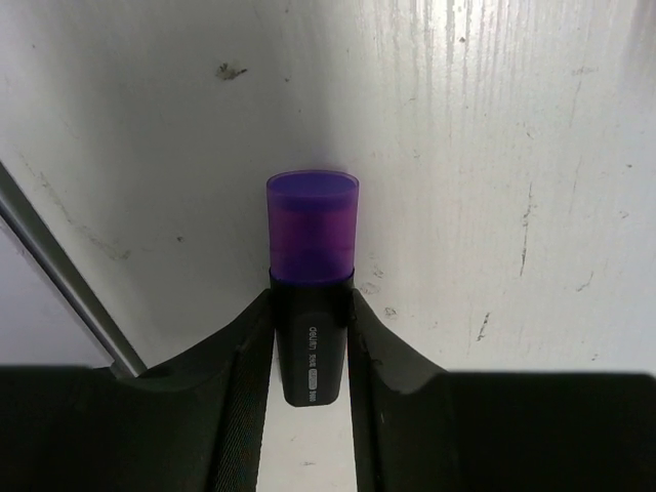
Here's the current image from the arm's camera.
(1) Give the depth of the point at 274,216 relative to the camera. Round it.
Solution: Approx. 12 cm
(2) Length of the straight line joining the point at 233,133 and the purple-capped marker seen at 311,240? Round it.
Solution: Approx. 4 cm
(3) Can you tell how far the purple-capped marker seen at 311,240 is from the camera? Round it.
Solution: Approx. 12 cm
